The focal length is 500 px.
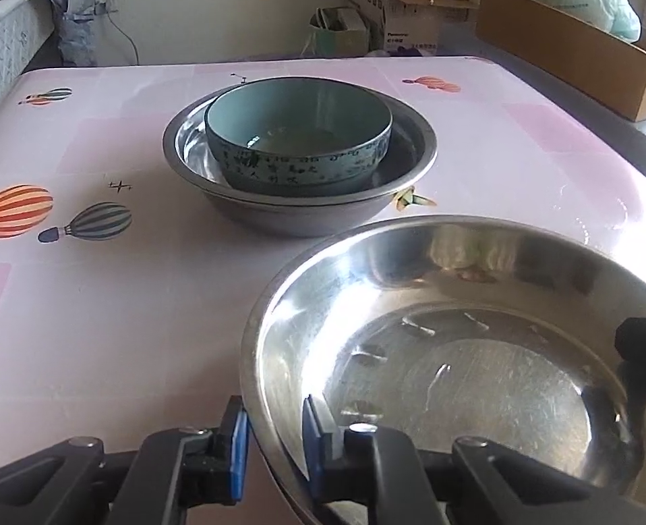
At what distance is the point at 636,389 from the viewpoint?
0.611 ft

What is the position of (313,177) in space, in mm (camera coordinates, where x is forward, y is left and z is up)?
(267, 5, 45)

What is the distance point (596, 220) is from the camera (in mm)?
339

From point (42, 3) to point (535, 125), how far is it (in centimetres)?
146.6

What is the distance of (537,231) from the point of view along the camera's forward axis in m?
0.228

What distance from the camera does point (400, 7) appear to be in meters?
1.385

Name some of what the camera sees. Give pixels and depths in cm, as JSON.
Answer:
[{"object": "smaller basin", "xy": [303, 206], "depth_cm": 25.3}, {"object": "pink desk", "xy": [54, 301], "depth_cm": 25.0}, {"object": "large steel basin", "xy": [486, 362], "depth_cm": 20.9}, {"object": "teal bowl", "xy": [296, 139], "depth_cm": 34.2}]

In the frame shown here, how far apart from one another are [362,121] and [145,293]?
0.577ft

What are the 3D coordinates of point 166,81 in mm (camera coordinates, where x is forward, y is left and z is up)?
(486, 160, 191)

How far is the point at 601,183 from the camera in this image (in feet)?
1.248

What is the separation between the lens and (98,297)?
0.834 ft

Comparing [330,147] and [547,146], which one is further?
[547,146]

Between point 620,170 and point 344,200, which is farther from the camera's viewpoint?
point 620,170

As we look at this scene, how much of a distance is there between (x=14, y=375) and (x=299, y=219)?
17.0cm

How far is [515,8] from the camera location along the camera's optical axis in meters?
0.802

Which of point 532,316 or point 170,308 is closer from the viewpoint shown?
point 532,316

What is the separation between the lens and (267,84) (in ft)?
1.105

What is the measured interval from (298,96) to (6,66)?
104.3 cm
